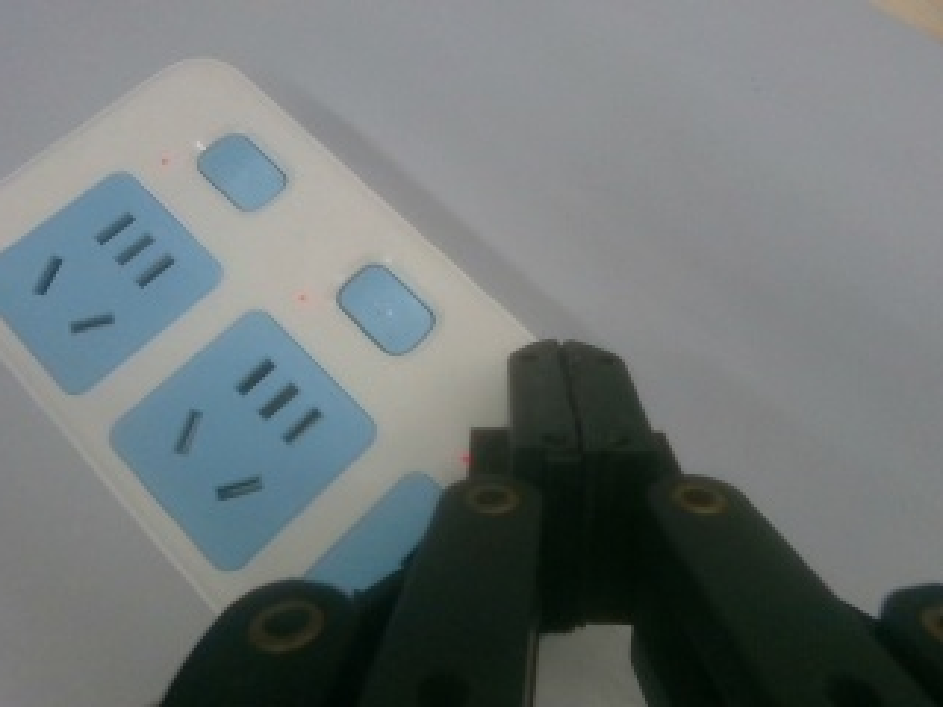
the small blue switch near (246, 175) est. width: 0.4 inches
